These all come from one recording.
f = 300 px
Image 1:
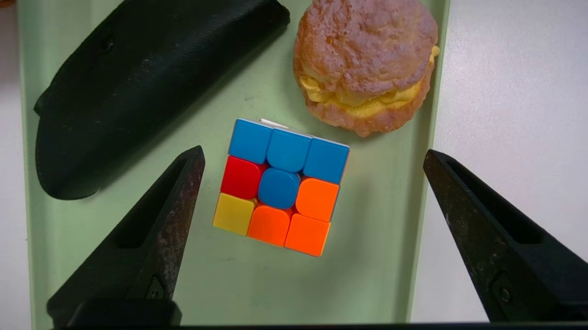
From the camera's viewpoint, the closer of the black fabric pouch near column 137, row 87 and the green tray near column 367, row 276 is the black fabric pouch.
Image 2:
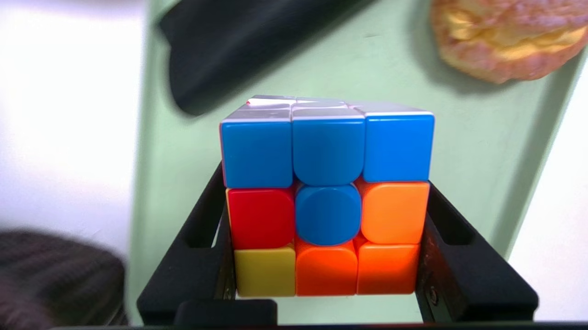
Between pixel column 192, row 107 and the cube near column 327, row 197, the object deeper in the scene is pixel column 192, row 107.
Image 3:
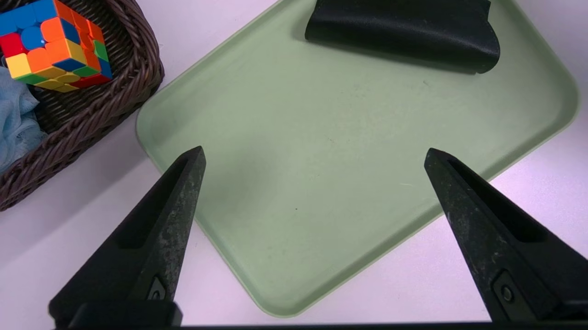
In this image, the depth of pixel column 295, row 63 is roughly 308mm.
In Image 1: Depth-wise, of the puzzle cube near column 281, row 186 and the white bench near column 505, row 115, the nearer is the puzzle cube.
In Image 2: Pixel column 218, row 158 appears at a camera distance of 226mm.
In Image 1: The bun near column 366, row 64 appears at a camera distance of 129mm.
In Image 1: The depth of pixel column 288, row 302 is 207mm.
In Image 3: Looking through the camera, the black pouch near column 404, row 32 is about 264mm away.
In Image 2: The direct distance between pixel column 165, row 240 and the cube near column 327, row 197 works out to 210mm.
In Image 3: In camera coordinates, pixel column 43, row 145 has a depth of 220mm.
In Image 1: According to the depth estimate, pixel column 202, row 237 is 209mm from the camera.
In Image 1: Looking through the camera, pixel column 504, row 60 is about 173mm away.
